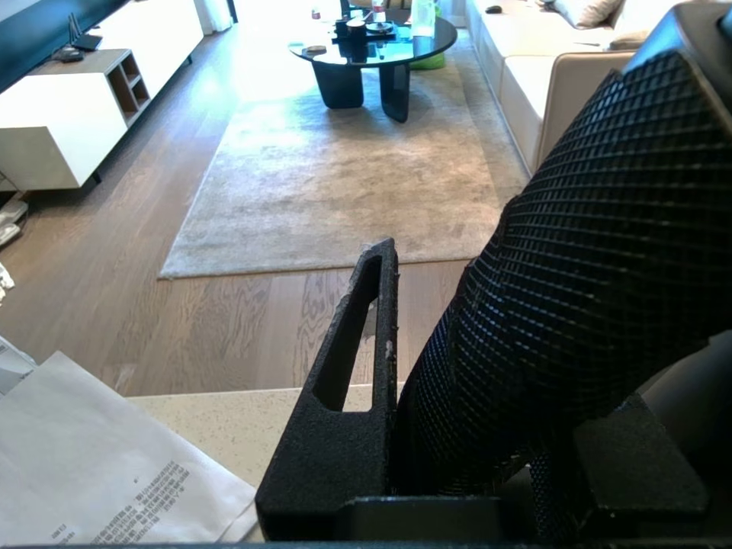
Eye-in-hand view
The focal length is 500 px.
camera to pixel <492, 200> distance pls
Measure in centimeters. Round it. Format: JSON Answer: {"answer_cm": 219}
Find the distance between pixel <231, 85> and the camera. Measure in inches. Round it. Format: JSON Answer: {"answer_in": 132}
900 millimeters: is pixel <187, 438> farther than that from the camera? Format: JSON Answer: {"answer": false}
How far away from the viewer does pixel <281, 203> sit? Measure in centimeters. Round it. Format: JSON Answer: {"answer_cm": 232}
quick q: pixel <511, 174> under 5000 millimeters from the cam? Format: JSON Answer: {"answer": true}
